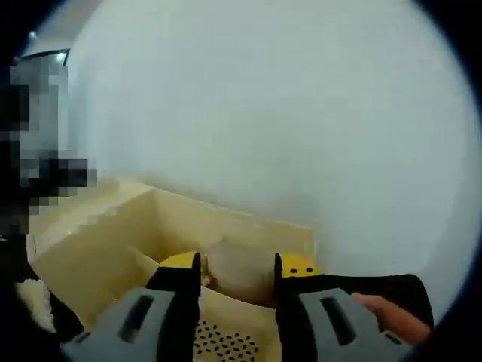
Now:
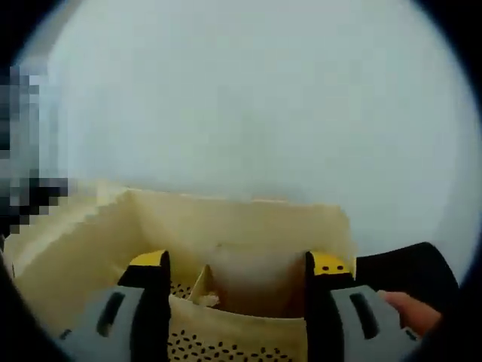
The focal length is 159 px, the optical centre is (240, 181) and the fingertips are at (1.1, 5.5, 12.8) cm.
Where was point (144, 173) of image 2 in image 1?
[159, 170]
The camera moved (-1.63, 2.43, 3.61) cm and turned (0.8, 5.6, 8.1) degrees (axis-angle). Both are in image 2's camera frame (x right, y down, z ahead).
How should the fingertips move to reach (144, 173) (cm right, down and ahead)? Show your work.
Same point in image 1: (159, 170)
Lens distortion: too large to triangulate
Estimated depth ≈ 23.1 cm
Right of the camera ≈ -16.1 cm
Down from the camera ≈ -1.4 cm
Offset = (right, down, depth) − fingertips = (-16.1, -1.4, 23.1) − (1.1, 5.5, 12.8) = (-17.2, -6.9, 10.3) cm
Is that point where the fingertips would close? no
